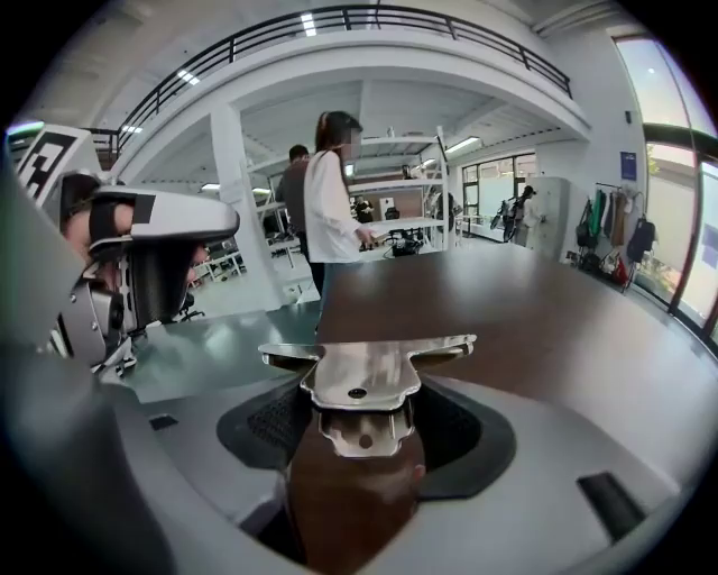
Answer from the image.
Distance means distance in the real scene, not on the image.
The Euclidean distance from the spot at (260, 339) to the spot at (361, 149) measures 7 ft.
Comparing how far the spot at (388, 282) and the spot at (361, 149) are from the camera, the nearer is the spot at (388, 282).
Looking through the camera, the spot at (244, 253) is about 5 ft away.
